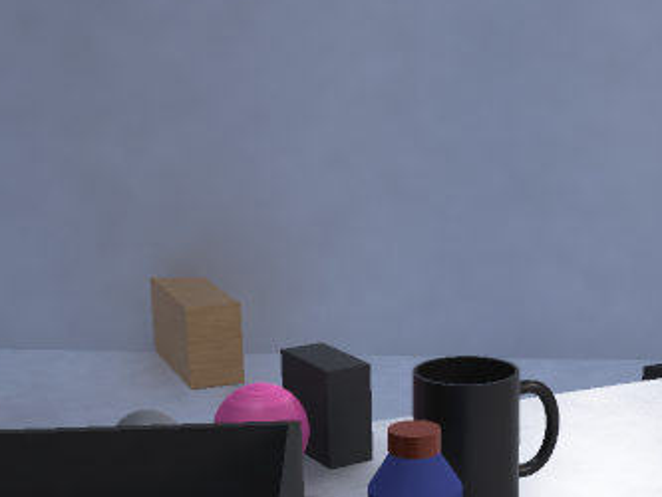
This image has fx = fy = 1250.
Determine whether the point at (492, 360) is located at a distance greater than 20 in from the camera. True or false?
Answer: true
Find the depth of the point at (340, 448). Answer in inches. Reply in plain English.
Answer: The point at (340, 448) sits about 38 in away.
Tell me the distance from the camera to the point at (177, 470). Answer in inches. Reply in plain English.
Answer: It's roughly 33 in from the lens.
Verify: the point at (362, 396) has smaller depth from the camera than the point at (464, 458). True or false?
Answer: false
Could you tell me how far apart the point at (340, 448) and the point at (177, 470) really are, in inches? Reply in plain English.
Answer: Best guess: 6 in.
